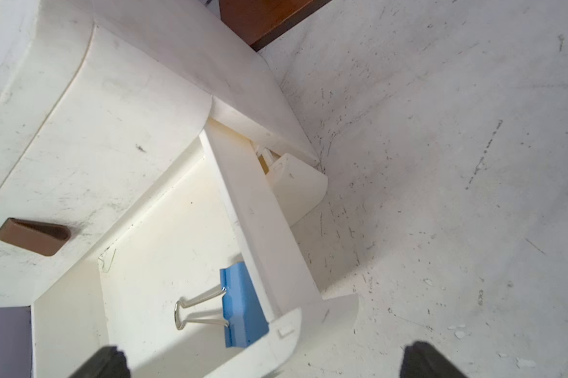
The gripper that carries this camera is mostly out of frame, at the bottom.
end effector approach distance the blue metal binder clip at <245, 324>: 8.8 centimetres
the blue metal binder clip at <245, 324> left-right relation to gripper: Left
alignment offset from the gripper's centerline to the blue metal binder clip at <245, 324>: Left 1.1 centimetres, then down 9.0 centimetres
